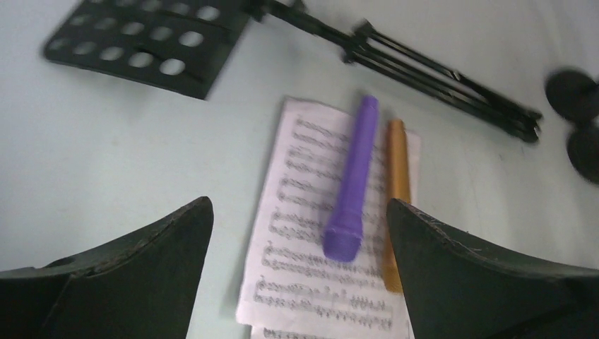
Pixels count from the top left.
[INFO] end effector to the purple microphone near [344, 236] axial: 0.084 metres.
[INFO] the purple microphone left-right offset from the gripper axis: Right 0.052 metres.
